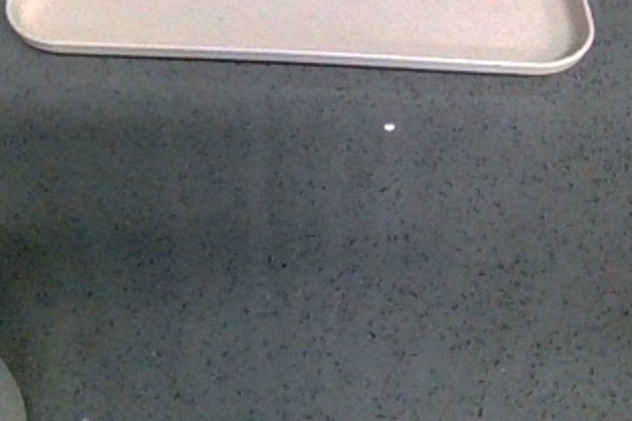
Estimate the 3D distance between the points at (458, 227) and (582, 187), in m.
0.065
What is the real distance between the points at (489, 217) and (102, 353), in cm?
17.7
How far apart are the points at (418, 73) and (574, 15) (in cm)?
9.3
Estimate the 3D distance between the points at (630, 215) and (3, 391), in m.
0.278
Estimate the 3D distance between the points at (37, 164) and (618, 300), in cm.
26.4
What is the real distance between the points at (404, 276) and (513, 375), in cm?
5.8
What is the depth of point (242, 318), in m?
0.323
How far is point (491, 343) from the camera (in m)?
0.318
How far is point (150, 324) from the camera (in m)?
0.320
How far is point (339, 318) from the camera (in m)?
0.322
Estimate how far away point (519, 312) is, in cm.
32.9
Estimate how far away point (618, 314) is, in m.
0.329
